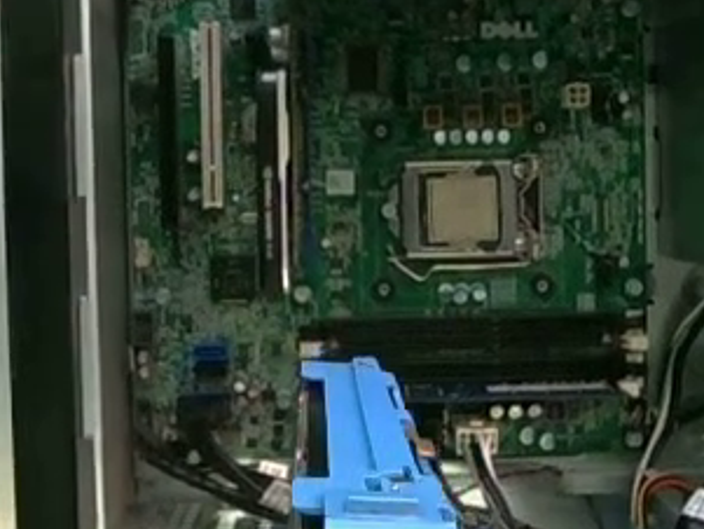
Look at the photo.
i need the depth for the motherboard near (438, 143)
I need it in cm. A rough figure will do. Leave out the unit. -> 43
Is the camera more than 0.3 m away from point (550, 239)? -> yes
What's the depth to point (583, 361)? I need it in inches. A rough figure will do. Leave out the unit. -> 17
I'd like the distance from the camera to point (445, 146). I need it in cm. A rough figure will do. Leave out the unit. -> 44
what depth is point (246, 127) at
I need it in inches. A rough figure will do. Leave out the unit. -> 17
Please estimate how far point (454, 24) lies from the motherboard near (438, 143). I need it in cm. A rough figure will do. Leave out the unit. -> 6
